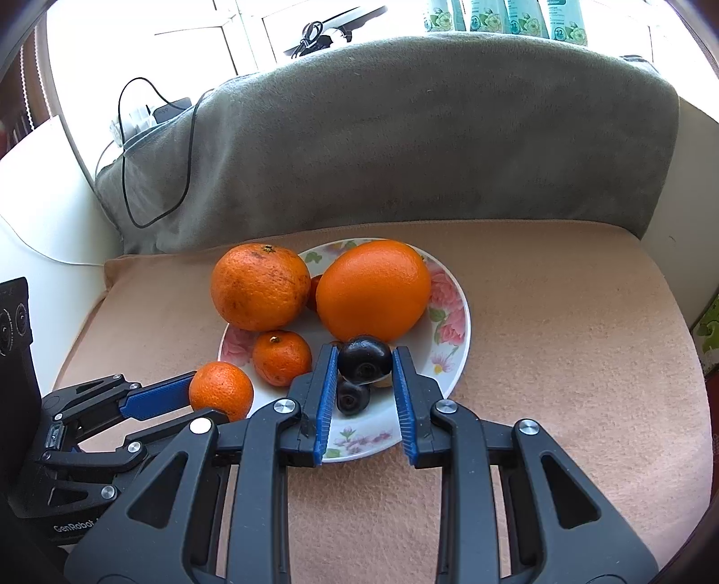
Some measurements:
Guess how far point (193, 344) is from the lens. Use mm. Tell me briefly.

Relative to the camera, point (193, 344) sits at a depth of 237 mm.

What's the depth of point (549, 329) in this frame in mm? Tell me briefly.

Point (549, 329) is at a depth of 164 mm.

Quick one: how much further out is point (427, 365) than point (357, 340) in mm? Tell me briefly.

Point (427, 365) is more remote from the camera than point (357, 340) by 35 mm.

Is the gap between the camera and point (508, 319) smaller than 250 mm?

yes

